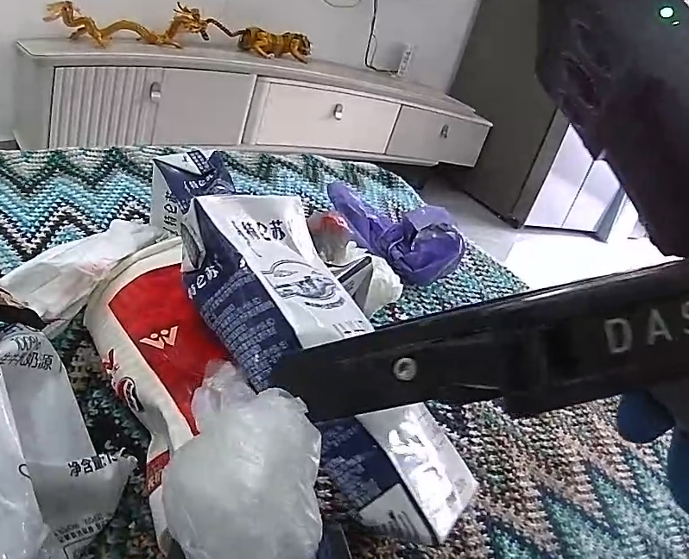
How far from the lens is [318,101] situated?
163.8 cm

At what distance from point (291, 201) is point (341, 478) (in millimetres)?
109

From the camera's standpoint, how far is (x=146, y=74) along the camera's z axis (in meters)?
1.231

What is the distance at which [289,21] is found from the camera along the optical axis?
1695 millimetres

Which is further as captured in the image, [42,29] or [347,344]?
[42,29]

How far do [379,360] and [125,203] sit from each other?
24.8 centimetres

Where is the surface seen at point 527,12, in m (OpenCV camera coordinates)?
(0.819, -1.193, 2.013)

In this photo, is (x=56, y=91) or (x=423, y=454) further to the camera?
(x=56, y=91)

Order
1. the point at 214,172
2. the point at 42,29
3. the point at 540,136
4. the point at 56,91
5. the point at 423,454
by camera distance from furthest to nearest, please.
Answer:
the point at 540,136 > the point at 42,29 > the point at 56,91 > the point at 214,172 > the point at 423,454

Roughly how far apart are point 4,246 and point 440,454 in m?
0.237

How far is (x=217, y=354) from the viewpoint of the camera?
0.516 feet

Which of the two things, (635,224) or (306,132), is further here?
(635,224)

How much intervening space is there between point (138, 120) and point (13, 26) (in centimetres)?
47.7

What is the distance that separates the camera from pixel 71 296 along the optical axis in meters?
0.182

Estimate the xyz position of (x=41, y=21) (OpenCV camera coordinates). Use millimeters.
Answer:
(-772, -775, 1184)

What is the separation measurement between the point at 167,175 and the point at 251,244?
10.8cm

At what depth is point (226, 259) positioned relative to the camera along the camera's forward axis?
0.511 feet

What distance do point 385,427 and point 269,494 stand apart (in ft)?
0.178

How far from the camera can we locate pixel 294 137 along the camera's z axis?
167.1 cm

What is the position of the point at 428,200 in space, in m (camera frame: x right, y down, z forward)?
(0.337, -0.322, 2.100)

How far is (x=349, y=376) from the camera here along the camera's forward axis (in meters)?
0.125

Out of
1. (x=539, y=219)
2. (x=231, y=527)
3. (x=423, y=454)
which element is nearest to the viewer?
(x=231, y=527)

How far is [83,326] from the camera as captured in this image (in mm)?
205
